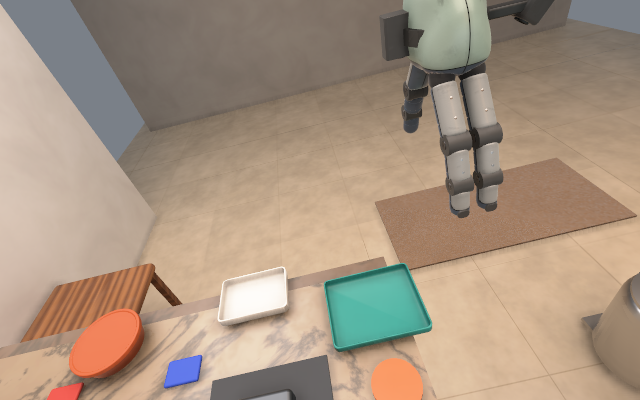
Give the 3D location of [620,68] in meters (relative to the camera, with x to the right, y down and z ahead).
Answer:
(2.616, -1.145, 2.737)

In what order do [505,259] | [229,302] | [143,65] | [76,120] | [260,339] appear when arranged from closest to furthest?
1. [260,339]
2. [229,302]
3. [505,259]
4. [76,120]
5. [143,65]

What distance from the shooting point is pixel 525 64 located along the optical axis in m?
3.184

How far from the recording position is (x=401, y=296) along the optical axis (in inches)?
23.14

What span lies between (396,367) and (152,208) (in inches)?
101.30

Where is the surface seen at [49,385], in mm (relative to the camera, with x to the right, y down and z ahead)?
(-517, 355, 601)

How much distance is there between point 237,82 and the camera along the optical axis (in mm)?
3688

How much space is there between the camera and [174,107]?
3.773 meters

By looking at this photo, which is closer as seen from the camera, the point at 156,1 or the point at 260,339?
the point at 260,339

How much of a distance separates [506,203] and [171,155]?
119.73 inches

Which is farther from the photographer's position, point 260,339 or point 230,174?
point 230,174

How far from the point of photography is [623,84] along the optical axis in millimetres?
2536

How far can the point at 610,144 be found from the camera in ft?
6.673

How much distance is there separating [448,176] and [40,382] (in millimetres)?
827

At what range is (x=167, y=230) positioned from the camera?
231.1 cm

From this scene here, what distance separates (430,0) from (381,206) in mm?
1838

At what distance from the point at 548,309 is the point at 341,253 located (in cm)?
98.2

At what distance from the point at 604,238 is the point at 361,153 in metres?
1.573

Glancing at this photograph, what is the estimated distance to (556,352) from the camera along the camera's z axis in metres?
1.212

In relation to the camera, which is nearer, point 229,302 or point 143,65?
point 229,302

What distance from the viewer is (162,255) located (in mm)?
2112

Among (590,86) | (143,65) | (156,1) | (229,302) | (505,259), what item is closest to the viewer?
(229,302)

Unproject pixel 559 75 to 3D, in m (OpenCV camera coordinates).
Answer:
(2.183, -1.135, 2.866)
